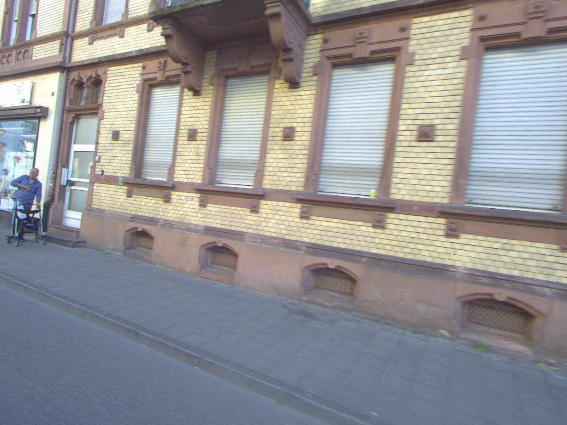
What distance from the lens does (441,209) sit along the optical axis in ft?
16.1

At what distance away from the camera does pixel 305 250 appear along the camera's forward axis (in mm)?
5829

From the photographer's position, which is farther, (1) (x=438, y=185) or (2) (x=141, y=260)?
(2) (x=141, y=260)

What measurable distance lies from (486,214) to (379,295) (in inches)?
68.7

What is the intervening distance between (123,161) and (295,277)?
511 cm

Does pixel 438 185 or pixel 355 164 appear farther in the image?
pixel 355 164

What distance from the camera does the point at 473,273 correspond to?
15.4ft

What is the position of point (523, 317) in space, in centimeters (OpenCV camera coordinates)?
(306, 129, 459)

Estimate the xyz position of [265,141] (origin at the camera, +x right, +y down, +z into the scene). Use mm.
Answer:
(-341, -1239, 6358)

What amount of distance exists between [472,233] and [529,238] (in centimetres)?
62

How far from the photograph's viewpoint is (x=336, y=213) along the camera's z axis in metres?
5.66

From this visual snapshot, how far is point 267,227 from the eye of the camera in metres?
6.22

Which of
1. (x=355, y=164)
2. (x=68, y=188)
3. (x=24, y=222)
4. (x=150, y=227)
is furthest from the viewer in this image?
(x=68, y=188)

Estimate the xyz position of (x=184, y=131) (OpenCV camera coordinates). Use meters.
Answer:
(-2.07, -1.62, 7.27)

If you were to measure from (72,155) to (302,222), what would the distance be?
7252 mm

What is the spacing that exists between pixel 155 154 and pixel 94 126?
8.22 feet

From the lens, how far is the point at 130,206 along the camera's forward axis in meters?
7.95

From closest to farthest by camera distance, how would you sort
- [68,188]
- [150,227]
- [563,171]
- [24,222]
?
1. [563,171]
2. [150,227]
3. [24,222]
4. [68,188]

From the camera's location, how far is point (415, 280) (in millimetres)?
4966

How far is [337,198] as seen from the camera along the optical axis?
221 inches

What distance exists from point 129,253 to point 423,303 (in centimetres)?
611

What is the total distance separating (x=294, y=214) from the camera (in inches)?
236

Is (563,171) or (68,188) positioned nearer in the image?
(563,171)
